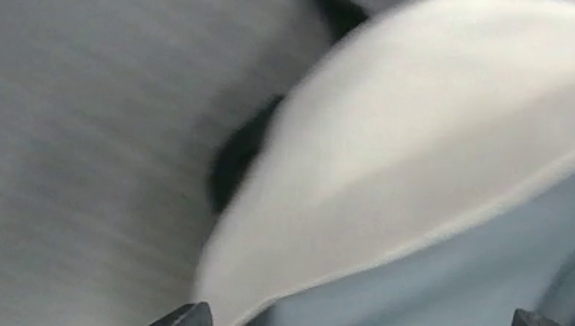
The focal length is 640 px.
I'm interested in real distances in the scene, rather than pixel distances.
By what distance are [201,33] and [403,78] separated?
0.114 m

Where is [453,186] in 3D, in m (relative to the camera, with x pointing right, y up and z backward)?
(0.060, -0.008, -0.224)

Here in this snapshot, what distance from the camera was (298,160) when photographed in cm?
25.6

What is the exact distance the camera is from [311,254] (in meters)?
0.226

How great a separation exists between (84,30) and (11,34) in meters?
0.030

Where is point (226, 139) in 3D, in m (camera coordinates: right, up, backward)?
(-0.029, 0.011, -0.331)

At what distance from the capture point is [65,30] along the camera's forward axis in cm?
30.6

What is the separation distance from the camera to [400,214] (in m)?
0.224

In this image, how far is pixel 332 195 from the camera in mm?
240

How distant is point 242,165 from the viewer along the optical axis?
13.09 inches

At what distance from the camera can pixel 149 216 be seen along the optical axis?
0.316 meters

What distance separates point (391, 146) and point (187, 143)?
11.8cm

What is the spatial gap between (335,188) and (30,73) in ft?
0.491

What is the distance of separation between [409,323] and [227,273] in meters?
0.125

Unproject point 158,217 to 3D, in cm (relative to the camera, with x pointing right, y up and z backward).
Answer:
(-6.1, -2.7, -31.8)

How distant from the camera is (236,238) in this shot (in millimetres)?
252

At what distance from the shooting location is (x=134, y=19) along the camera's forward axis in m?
0.317

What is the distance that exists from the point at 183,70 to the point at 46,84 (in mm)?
61
